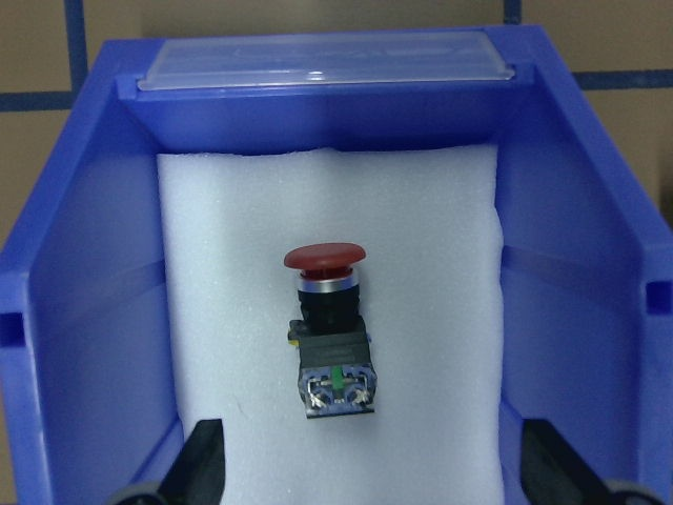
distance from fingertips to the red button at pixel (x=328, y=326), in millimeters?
76 mm
